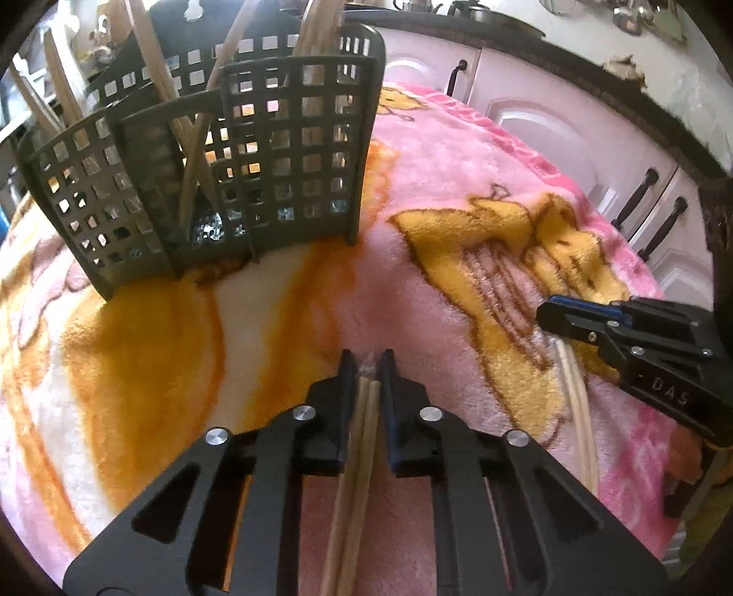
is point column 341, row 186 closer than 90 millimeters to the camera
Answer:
nope
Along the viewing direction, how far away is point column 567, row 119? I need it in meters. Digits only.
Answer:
0.284
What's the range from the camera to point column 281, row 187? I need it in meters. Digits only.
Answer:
0.129
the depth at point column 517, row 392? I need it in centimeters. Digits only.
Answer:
12.1
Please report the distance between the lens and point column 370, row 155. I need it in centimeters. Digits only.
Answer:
23.3
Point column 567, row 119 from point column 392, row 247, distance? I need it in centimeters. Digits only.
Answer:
39.4
